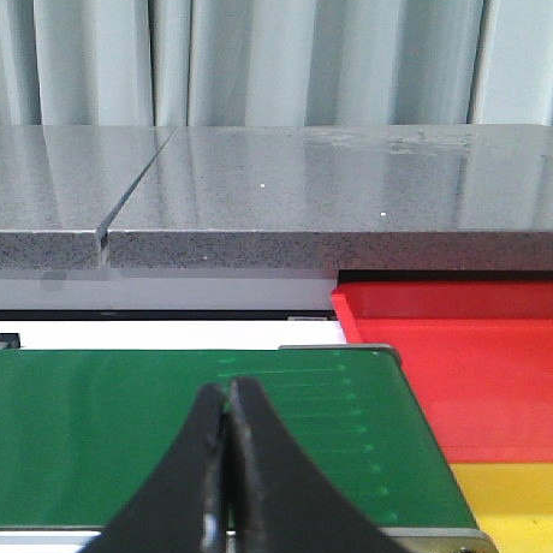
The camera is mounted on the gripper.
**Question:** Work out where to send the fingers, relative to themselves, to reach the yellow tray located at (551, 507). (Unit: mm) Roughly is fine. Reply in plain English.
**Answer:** 186 millimetres right, 181 millimetres down and 178 millimetres forward in the gripper frame.

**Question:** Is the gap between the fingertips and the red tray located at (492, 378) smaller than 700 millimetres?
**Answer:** Yes

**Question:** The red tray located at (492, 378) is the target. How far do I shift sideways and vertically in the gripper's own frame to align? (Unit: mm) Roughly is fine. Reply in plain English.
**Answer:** To line the gripper up with the red tray located at (492, 378) in its own frame, it should move 214 millimetres right and 184 millimetres down.

